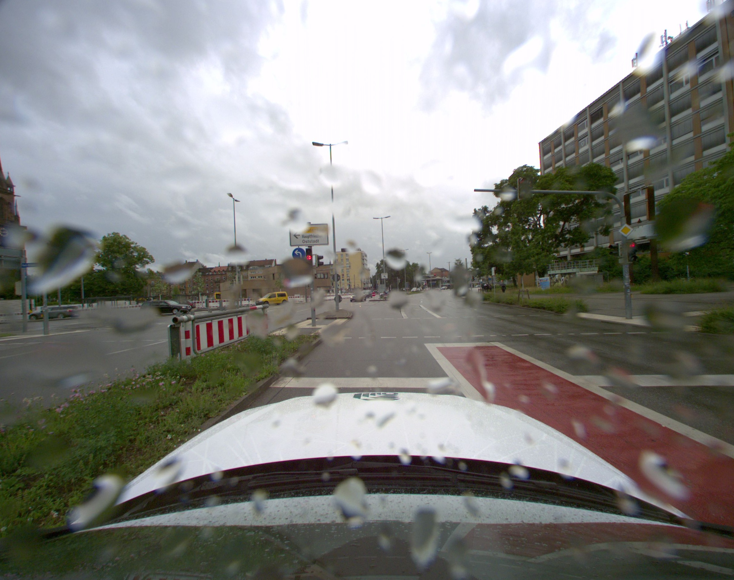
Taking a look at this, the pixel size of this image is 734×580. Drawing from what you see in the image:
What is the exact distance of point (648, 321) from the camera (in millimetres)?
10396

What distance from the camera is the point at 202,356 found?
15.9 ft

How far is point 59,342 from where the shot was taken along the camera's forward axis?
9840 millimetres

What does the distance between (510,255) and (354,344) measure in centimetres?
1710

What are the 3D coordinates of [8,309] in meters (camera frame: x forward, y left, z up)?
(37.91, 50.15, -2.88)

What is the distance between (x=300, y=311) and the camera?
879 inches

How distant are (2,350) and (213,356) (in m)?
9.70

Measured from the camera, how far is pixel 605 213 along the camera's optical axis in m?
41.8

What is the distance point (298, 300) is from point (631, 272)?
4567 cm

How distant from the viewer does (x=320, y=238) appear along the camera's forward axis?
1222 cm

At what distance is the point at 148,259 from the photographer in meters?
77.9

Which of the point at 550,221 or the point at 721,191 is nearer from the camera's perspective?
the point at 721,191

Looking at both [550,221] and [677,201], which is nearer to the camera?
[677,201]

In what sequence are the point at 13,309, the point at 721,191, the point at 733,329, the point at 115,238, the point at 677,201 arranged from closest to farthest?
the point at 733,329 < the point at 721,191 < the point at 677,201 < the point at 13,309 < the point at 115,238

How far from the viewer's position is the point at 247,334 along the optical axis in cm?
660

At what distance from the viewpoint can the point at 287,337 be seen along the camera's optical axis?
7.59 meters

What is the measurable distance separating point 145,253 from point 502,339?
96.4m

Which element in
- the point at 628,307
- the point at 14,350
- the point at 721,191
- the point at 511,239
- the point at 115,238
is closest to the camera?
the point at 14,350

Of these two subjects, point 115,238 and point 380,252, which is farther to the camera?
point 115,238

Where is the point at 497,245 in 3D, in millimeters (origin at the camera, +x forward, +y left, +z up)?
(45733, -20850, 7021)

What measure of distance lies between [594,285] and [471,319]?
23163mm

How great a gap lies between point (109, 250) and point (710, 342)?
103 meters

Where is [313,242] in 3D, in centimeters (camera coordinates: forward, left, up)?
(1216, 261, 199)
